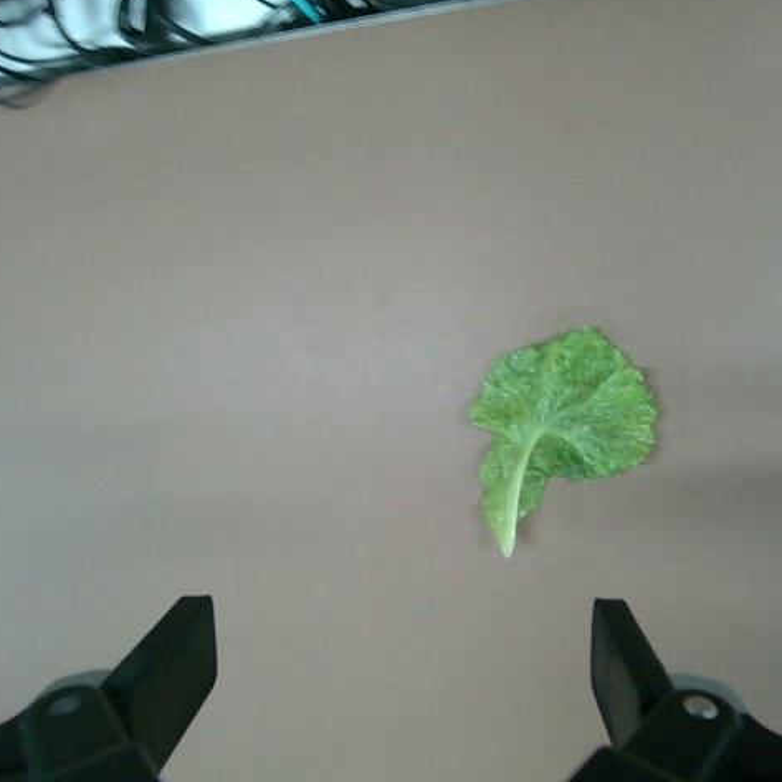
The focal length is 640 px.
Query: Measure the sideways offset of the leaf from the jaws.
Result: 3.9 in to the right, more or less.
